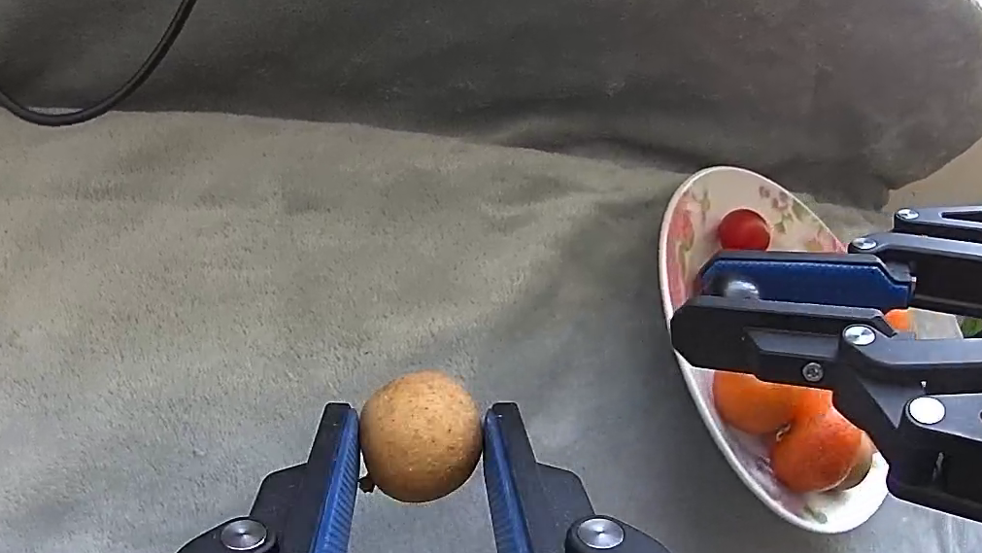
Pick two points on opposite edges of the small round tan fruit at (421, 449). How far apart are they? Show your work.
Real size ~ 2.9 cm
Edge pixels: (421, 370), (421, 503)
Apparent size = 503 - 370 = 133 px
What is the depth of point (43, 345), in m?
0.154
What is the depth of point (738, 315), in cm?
12.5
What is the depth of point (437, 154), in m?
0.241
